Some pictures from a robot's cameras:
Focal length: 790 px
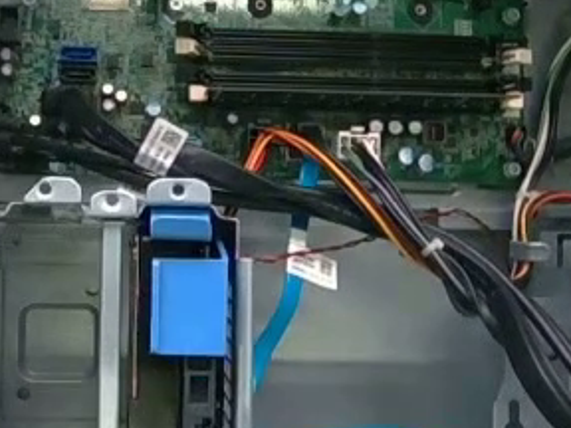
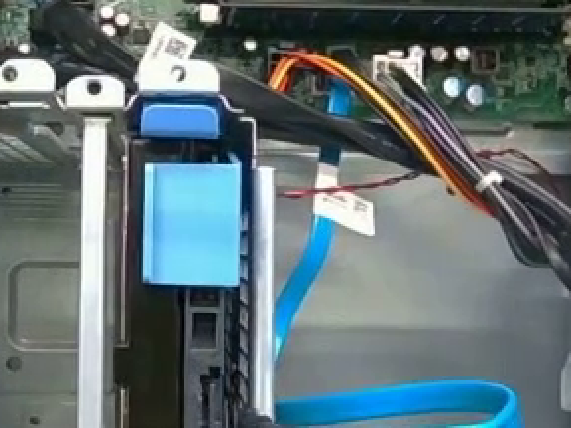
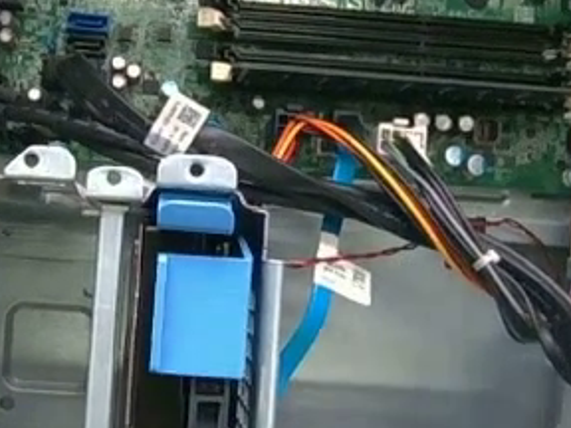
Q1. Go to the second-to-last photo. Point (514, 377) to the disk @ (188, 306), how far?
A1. approx 212 mm

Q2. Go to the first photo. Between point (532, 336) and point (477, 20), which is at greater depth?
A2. Point (477, 20).

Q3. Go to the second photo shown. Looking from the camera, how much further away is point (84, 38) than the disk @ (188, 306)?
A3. Point (84, 38) is farther by 73 mm.

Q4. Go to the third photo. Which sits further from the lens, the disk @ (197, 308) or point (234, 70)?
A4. The farther one is point (234, 70).

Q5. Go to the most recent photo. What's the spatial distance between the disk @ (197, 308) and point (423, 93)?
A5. It's about 170 mm.

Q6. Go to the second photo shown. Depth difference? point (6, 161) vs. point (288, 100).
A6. by 40 mm

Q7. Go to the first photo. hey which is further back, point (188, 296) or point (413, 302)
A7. The more distant is point (413, 302).

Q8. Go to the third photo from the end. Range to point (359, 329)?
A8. It's about 387 mm away.

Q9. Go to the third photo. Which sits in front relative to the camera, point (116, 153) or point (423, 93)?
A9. Point (116, 153) is closer to the camera.

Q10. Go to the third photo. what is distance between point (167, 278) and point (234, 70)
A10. roughly 141 mm

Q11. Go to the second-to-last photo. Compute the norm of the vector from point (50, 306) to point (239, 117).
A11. About 171 mm.

